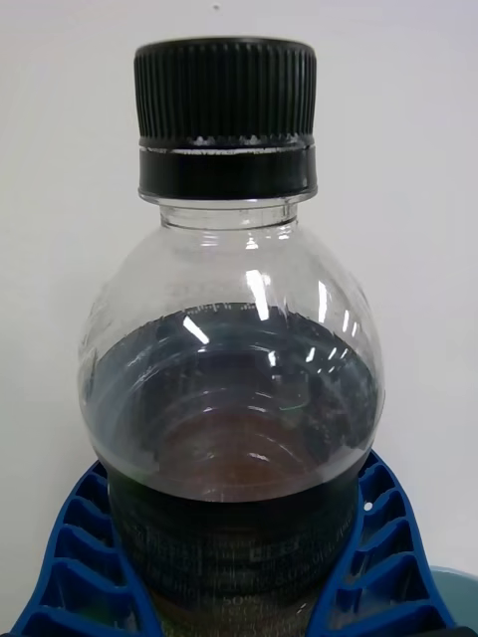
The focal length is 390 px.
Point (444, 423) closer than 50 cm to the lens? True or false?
true

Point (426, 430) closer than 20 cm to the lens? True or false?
false

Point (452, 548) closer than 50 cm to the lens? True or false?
true

